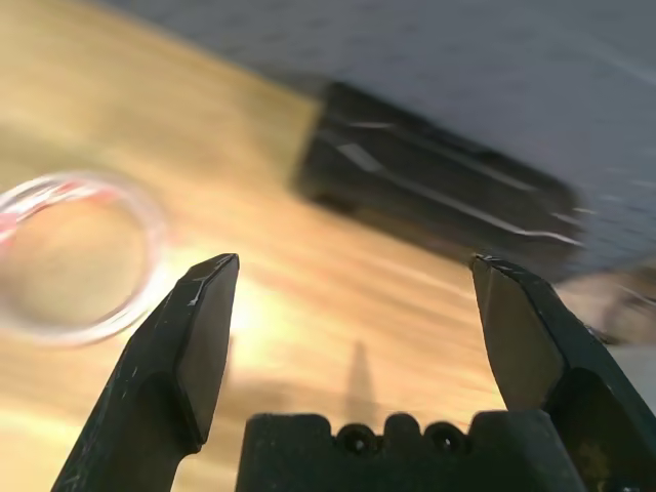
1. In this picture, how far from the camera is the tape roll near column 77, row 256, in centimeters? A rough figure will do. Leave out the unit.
22
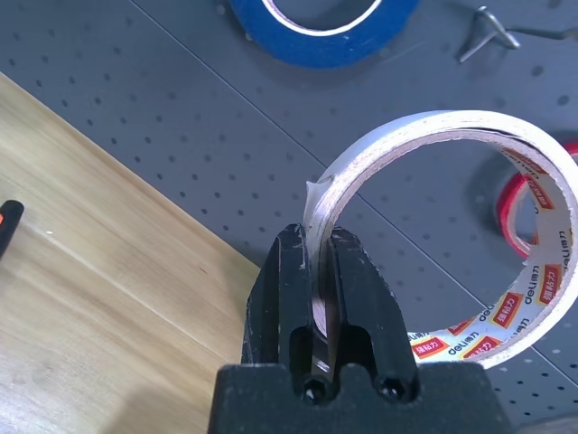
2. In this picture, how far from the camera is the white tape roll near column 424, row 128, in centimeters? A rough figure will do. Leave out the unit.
10
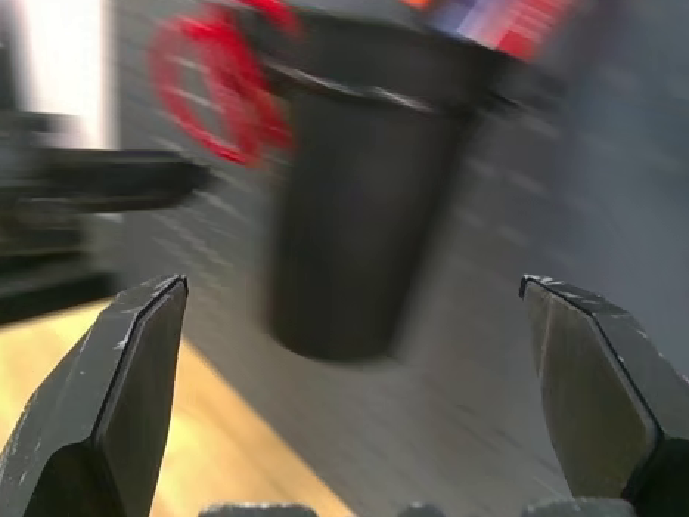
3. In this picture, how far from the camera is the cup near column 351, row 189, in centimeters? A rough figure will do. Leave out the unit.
20
